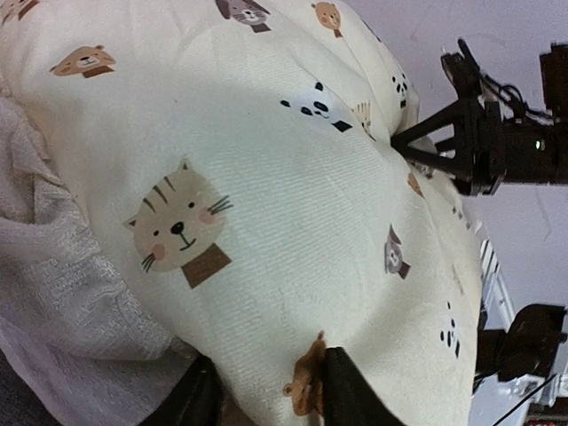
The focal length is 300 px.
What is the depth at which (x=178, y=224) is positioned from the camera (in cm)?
8.5

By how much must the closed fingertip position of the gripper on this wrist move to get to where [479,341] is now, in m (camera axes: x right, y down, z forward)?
(0.262, 0.118, 0.206)

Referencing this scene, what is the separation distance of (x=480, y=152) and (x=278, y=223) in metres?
0.20

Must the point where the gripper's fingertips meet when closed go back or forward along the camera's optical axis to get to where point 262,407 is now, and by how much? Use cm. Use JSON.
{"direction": "back", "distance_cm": 2.1}

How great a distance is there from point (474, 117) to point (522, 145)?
0.178 feet

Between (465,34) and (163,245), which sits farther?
(465,34)

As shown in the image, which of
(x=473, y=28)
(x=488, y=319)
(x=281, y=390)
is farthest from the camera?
(x=488, y=319)

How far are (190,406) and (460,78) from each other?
0.33m

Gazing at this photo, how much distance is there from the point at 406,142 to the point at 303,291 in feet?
0.67

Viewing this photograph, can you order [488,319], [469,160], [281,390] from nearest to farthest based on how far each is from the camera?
1. [281,390]
2. [469,160]
3. [488,319]

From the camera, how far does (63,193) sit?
8.8cm

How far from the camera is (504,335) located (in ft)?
0.92

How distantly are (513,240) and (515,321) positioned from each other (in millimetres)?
169

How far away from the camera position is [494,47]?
0.914 feet

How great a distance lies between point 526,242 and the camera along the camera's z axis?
0.37m

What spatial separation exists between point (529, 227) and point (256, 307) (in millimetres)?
487

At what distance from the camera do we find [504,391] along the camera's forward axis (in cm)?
41.8

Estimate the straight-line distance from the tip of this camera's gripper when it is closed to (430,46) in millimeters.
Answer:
429

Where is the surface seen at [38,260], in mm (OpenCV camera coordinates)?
(-80, 18, 79)

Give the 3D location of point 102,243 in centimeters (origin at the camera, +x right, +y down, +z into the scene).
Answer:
(-5.7, 1.2, 8.7)

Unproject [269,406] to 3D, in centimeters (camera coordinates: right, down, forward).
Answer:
(-0.2, 5.6, 7.3)

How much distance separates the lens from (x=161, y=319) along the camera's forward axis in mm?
81

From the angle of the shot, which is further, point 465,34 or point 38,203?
point 465,34

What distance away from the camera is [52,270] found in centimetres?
7.9

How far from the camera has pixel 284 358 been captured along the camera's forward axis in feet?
0.26

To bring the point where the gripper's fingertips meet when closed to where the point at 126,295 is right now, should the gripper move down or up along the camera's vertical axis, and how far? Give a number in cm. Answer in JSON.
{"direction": "up", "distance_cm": 2.5}
